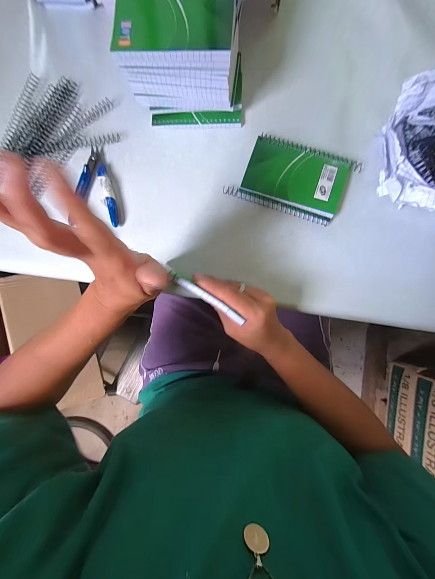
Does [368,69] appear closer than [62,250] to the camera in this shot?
No

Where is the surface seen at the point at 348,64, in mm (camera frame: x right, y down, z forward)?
(184, -316, 331)

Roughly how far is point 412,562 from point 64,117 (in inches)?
23.68

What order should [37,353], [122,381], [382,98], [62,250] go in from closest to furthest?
1. [62,250]
2. [37,353]
3. [382,98]
4. [122,381]

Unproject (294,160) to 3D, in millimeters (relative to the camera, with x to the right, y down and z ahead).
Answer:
(104, -175, 319)

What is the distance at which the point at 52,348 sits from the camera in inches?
9.40

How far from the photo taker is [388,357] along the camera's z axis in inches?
35.29

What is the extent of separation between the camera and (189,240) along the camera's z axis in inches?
13.11

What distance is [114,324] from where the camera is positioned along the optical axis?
243mm

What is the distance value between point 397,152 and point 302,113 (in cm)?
13.7

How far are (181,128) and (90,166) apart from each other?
144mm

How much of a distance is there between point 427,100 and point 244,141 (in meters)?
0.220

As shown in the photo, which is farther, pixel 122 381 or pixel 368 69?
pixel 122 381

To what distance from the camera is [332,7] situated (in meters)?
0.337

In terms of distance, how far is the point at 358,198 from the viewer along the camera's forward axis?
1.052 ft

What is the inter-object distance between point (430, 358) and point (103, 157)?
1.537 meters

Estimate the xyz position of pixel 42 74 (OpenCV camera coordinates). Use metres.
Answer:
(-0.264, -0.326, 0.358)

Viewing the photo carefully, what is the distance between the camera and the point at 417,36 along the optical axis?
0.329 m

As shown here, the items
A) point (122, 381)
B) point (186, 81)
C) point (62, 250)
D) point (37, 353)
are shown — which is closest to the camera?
point (62, 250)

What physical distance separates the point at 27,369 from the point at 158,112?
0.367m

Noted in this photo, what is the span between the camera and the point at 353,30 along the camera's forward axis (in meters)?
0.332

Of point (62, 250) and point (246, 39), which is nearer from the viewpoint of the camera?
point (62, 250)

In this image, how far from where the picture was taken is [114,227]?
1.087 ft
